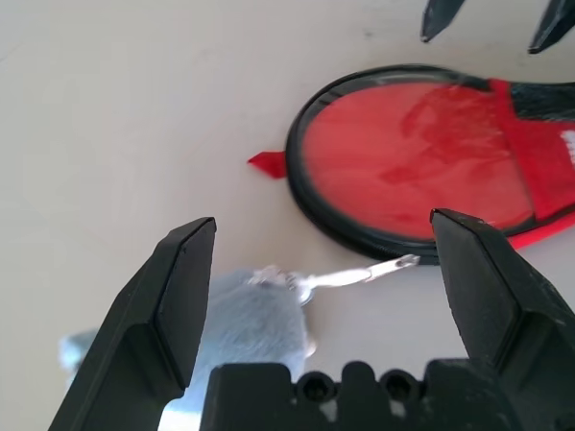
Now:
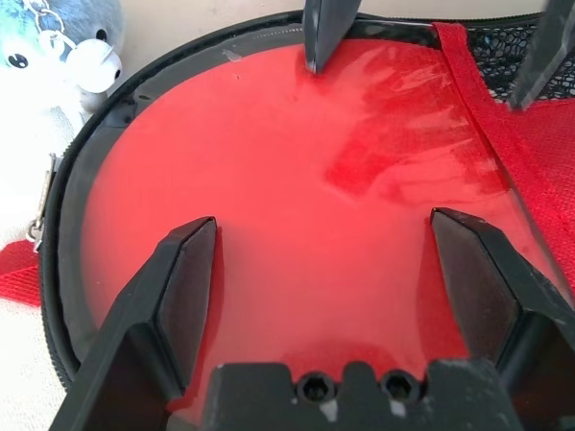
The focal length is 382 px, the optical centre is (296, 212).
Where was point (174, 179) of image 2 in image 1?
[341, 147]
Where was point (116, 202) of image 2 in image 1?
[313, 152]
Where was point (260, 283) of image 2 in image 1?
[380, 194]
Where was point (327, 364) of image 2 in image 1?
[408, 227]
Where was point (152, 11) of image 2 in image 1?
[330, 70]
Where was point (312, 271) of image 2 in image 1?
[406, 193]
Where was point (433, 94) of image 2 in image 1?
[482, 128]
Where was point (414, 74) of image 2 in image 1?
[473, 118]
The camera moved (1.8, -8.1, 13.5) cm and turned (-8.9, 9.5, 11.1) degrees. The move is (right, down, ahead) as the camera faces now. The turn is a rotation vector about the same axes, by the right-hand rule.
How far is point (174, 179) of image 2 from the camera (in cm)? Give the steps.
In image 1: (341, 147)
Lens distortion: small
With the camera's turn undone = (341, 147) rotated by (8.9, -9.5, -11.1) degrees = (258, 83)
Shift in y = 83 - 179 = -96 px
Pixels from centre = 83 - 212 = -129 px
Depth = (focal length * move down - pixels from centre * move ahead) / shift = (382 * (-8.1) - (-129) * 13.5) / (-96) = (-3094.2 - (-1741.5)) / (-96) = -1352.7 / (-96) = 14.1 cm
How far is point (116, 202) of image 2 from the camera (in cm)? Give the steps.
In image 1: (313, 152)
Lens distortion: small
With the camera's turn undone = (313, 152) rotated by (8.9, -9.5, -11.1) degrees = (231, 93)
Shift in x = 231 - 116 = 115 px
Pixels from centre = 231 - 296 = -65 px
Depth = (focal length * move right - pixels from centre * move ahead) / shift = (382 * 1.8 - (-65) * 13.5) / 115 = (687.6 - (-877.5)) / 115 = 1565.1 / 115 = 13.6 cm
